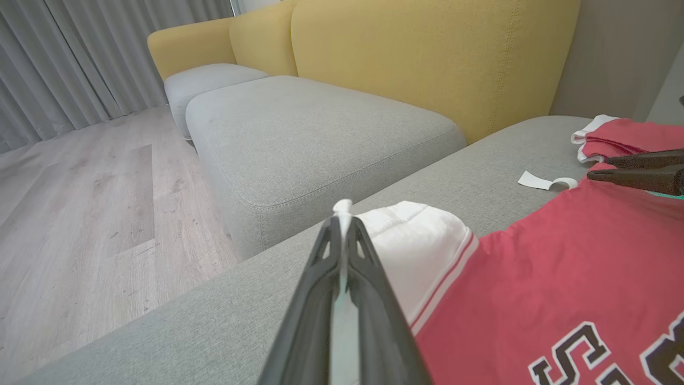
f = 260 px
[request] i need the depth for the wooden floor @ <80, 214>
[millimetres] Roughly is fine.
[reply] 1133 mm
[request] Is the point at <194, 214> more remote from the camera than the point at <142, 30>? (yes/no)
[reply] no
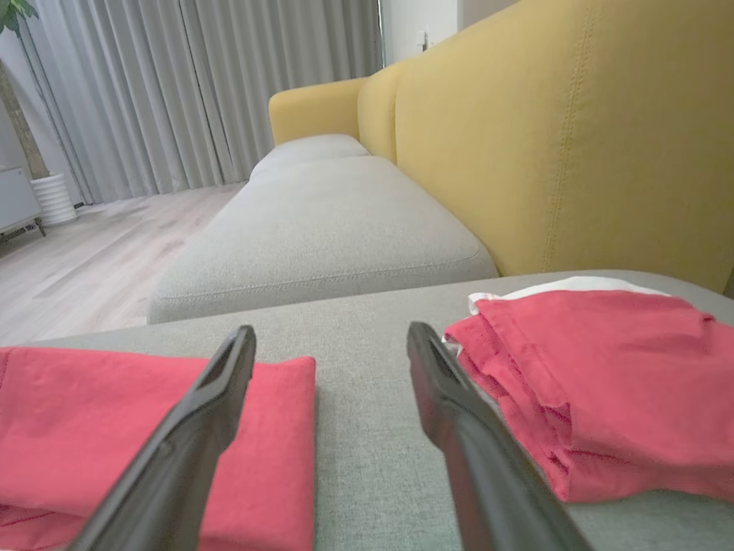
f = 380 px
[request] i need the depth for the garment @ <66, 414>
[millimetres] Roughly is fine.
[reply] 183 mm
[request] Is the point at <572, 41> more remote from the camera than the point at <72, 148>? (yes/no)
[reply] no
